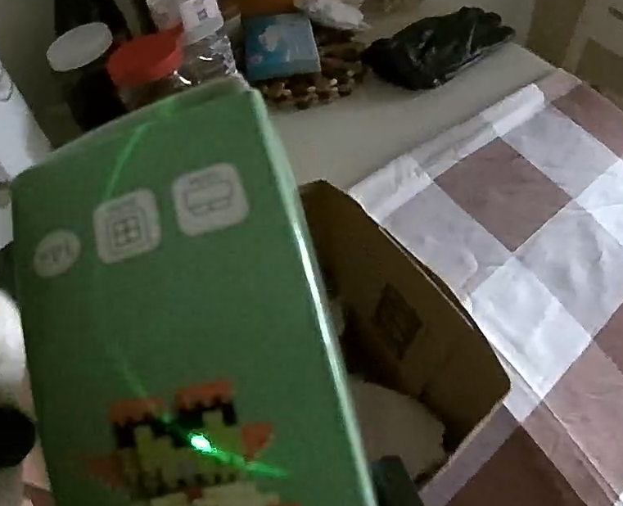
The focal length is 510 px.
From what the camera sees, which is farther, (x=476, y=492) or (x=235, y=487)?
(x=476, y=492)

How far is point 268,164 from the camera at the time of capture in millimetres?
76

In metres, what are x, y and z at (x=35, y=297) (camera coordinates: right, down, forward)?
(-0.044, 0.006, 0.071)

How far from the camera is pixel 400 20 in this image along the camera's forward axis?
0.608 m

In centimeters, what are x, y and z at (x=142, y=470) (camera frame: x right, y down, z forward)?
(-2.3, 3.0, 6.2)

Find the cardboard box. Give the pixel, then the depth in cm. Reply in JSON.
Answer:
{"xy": [411, 323], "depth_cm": 25.2}

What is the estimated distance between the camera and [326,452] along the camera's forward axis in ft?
0.208

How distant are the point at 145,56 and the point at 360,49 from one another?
0.849ft

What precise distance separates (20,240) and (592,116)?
0.596m

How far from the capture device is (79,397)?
6.6cm

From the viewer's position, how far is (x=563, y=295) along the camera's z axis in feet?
1.274

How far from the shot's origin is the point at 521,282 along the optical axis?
39.7 centimetres

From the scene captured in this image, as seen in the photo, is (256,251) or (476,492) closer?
(256,251)

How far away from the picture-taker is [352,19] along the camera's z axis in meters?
0.581

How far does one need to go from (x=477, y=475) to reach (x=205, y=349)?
31.4cm

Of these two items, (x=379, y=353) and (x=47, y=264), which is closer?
(x=47, y=264)

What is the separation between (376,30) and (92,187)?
0.601m

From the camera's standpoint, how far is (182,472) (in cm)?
6.2
